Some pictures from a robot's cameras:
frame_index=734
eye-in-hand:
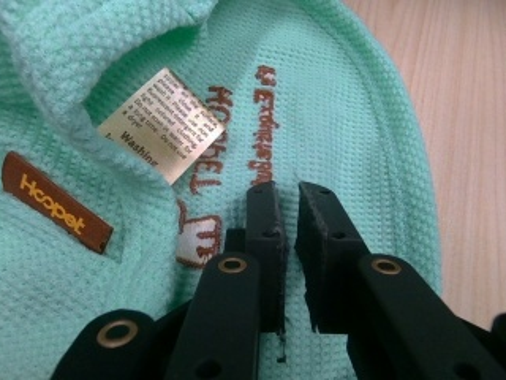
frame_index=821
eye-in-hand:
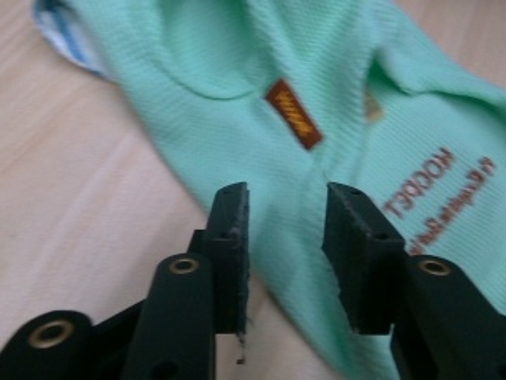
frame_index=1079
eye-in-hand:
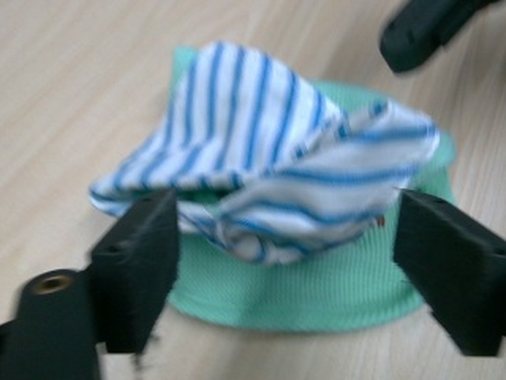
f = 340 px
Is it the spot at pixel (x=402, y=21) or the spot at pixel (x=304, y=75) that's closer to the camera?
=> the spot at pixel (x=402, y=21)
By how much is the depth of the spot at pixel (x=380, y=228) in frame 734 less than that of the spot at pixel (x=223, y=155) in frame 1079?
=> 6.3 cm
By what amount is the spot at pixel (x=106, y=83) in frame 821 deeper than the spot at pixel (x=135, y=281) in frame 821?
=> about 2.6 cm
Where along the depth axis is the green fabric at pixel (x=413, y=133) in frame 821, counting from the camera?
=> about 15.4 cm
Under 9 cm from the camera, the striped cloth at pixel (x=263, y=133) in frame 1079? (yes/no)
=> no
